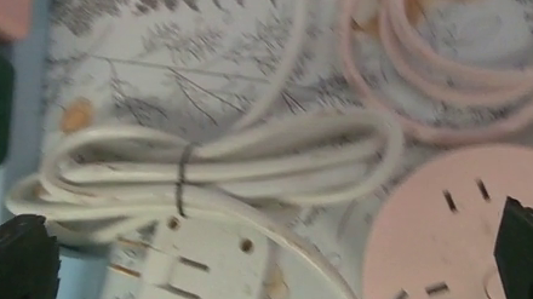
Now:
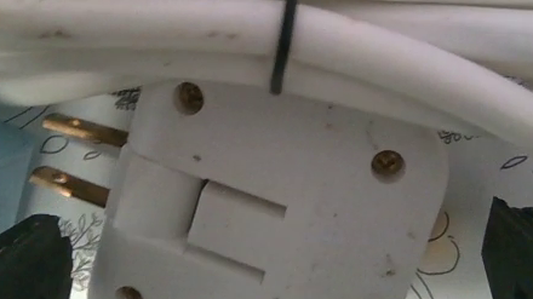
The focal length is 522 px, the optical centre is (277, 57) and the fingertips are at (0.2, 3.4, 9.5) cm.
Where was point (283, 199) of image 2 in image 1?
[207, 263]
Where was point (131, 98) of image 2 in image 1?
[150, 226]
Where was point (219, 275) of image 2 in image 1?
out of view
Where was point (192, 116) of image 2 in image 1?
[174, 231]
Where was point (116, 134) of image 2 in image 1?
[143, 244]
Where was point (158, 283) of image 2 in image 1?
out of view
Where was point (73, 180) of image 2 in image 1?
[124, 268]
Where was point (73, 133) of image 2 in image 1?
[127, 245]
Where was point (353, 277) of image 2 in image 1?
[234, 296]
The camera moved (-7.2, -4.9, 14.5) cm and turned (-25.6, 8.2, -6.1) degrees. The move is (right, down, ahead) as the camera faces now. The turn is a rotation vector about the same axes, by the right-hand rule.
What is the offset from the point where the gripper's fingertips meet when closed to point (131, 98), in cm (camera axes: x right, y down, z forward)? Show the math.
In image 1: (150, 226)
Lens distortion: small
Without the rotation = (150, 226) rotated by (25.6, -8.2, 6.1) degrees = (68, -30)
Shift in y = -30 - 98 = -128 px
Pixels from centre = -30 - 57 = -87 px
Depth = (focal length · move down - pixels from centre · move ahead) / shift = (522 · (-4.9) - (-87) · 14.5) / (-128) = (-2557.8 - (-1261.5)) / (-128) = -1296.3 / (-128) = 10.1 cm
Right of the camera = (x - centre x) · depth / focal length = (131 - 277) · 10.1 / 522 = -2.8 cm
Down from the camera = (y - centre y) · depth / focal length = (98 - 57) · 10.1 / 522 = 0.8 cm
From the fingertips = (right, down, depth) - fingertips = (-2.8, 0.8, 10.1) - (0.2, 3.4, 9.5) = (-3.0, -2.6, 0.6) cm
Between the fingers? no
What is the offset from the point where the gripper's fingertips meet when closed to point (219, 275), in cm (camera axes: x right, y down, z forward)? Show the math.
In image 1: out of view, so can't triangulate
Estimated depth ≈ 9.0 cm
Right of the camera = (x - centre x) · depth / focal length = (219 - 277) · 9.0 / 522 = -1.0 cm
Down from the camera = (y - centre y) · depth / focal length = (275 - 57) · 9.0 / 522 = 3.8 cm
From the fingertips = (right, down, depth) - fingertips = (-1.0, 3.8, 9.0) - (0.2, 3.4, 9.5) = (-1.2, 0.4, -0.5) cm
Between the fingers? yes
